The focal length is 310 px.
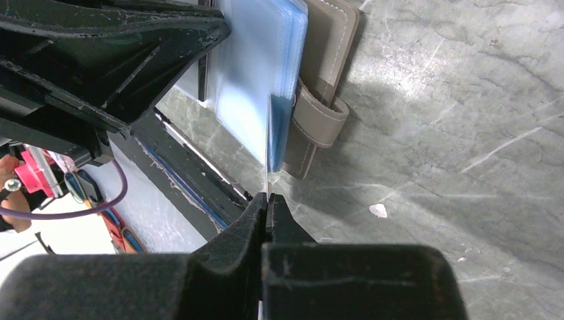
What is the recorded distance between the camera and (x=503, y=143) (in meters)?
0.111

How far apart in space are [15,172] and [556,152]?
5.093ft

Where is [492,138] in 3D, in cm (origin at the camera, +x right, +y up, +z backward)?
(7.8, 0.8, -11.2)

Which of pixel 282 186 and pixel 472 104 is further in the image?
pixel 282 186

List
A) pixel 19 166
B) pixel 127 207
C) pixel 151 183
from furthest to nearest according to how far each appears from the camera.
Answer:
pixel 19 166, pixel 127 207, pixel 151 183

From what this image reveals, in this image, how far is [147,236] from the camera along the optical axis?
1.779ft

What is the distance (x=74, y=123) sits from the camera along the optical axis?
6.23 inches

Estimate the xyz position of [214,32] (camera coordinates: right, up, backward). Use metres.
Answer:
(-0.036, 0.069, -0.165)

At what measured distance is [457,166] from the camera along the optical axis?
0.412 feet

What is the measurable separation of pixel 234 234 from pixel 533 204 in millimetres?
110

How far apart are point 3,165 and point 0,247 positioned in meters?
2.189

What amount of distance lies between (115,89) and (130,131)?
0.223 meters

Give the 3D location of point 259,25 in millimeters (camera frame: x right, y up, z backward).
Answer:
(-11, 64, -146)

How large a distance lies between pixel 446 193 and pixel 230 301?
0.115 m

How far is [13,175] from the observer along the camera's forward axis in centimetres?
116.9

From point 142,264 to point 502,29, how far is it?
0.119m

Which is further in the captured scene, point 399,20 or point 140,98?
point 140,98

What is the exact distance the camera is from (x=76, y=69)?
0.142m

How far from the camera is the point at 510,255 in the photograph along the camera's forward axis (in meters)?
0.126

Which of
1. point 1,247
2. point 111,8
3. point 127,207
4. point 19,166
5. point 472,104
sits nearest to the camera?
point 472,104

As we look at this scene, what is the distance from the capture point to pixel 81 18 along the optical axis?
12.2 cm

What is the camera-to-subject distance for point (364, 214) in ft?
0.566

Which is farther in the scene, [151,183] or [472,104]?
[151,183]
